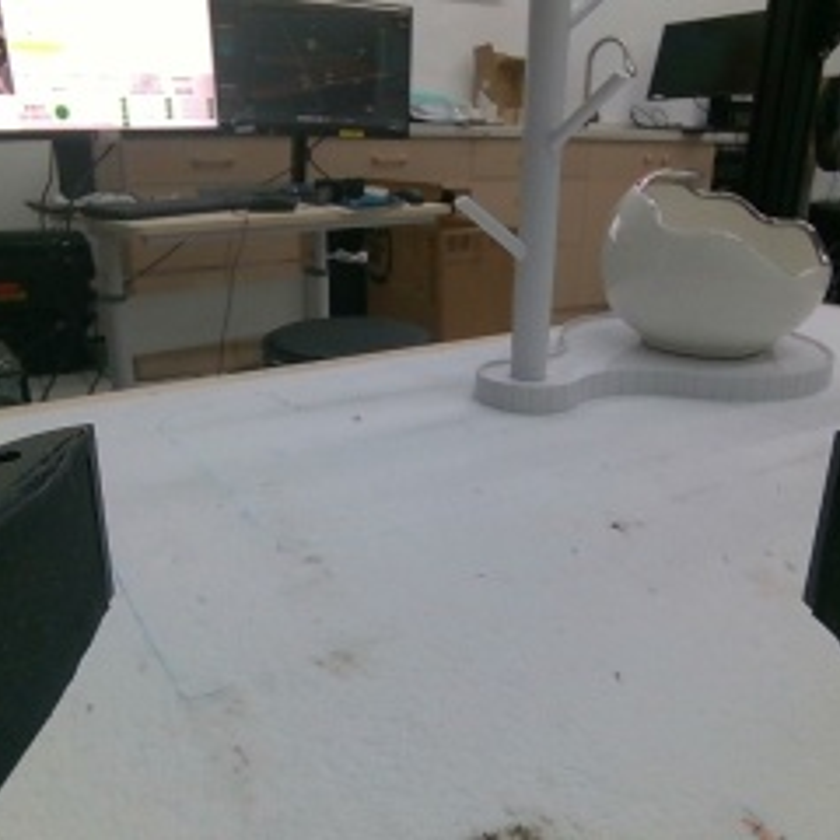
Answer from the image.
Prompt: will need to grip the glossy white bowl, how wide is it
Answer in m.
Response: ~0.125 m.

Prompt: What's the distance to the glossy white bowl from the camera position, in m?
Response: ~0.425 m.

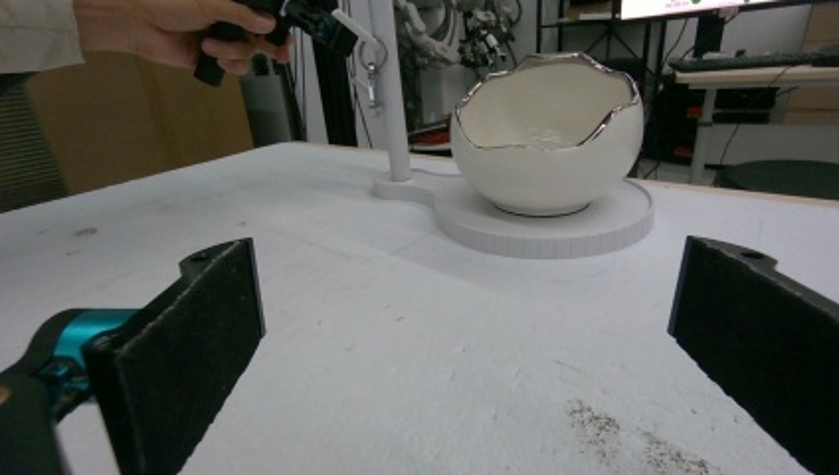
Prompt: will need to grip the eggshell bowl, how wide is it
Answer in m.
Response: ~0.123 m.

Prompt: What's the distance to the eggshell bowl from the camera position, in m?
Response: ~0.348 m.

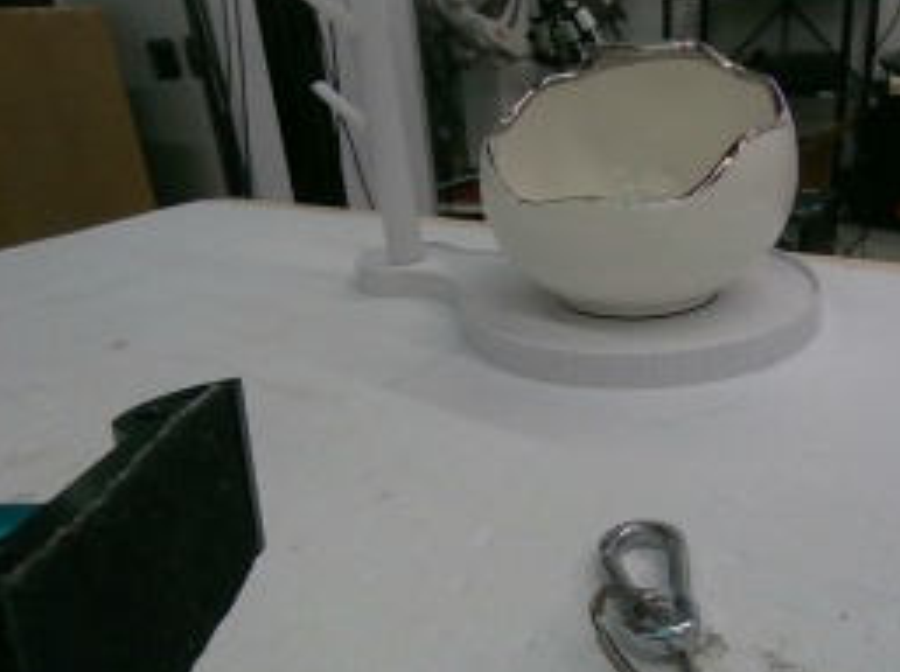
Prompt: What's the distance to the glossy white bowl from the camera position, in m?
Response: ~0.364 m.

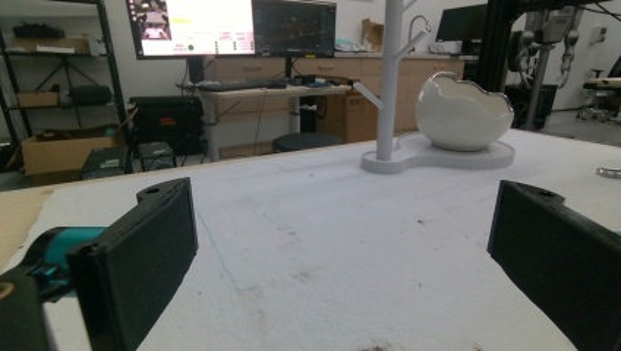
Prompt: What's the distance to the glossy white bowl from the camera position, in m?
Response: ~0.418 m.

